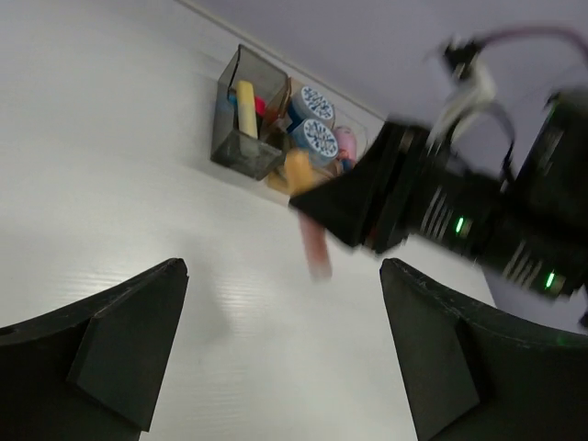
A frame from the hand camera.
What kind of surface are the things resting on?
A plain white tabletop

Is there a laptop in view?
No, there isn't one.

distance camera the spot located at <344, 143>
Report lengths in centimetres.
56.7

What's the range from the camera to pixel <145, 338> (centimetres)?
11.1

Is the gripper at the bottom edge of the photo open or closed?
It is open, with a wide gap between its two black jaws.

